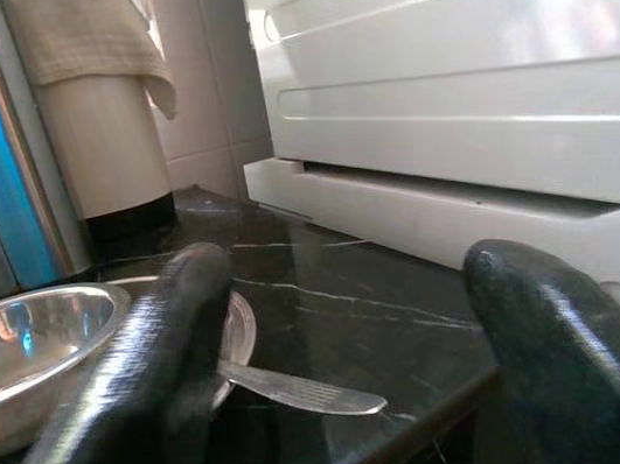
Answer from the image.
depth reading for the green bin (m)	not found
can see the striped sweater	no
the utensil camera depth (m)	0.21
